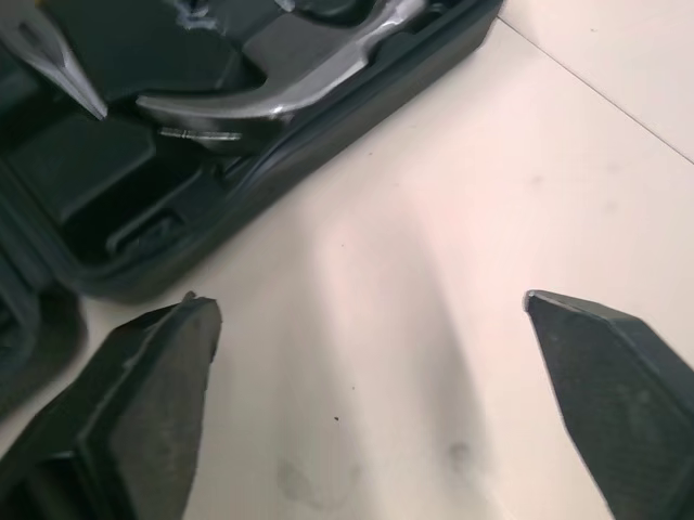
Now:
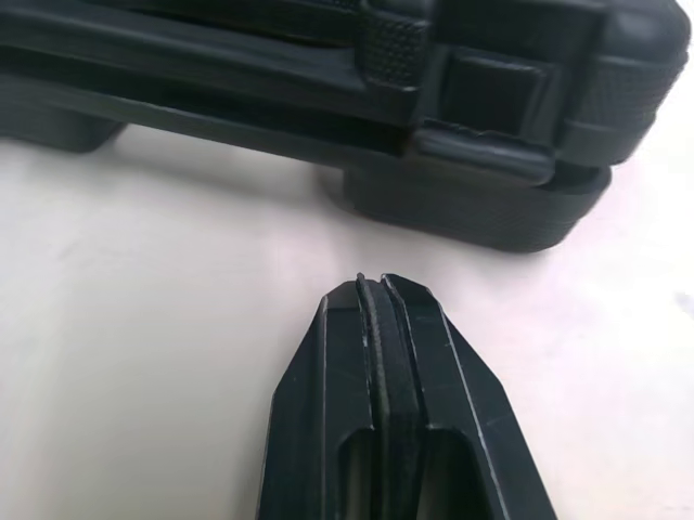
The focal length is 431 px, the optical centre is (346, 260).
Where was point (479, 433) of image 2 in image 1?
on the gripper
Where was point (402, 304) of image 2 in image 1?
on the gripper
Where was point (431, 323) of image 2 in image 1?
on the gripper
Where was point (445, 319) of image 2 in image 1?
on the gripper
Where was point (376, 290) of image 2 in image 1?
on the gripper
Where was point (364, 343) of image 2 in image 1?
moved
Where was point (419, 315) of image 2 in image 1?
on the gripper
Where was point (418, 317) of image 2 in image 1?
on the gripper
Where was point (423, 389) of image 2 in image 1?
on the gripper
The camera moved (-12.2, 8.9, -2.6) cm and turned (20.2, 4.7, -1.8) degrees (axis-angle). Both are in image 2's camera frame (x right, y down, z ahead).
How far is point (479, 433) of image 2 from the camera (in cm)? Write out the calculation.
Match in image 1: it moves with the camera, so can't triangulate
Depth ≈ 5.6 cm
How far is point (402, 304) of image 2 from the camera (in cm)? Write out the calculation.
Match in image 1: it moves with the camera, so can't triangulate
Depth ≈ 7.4 cm
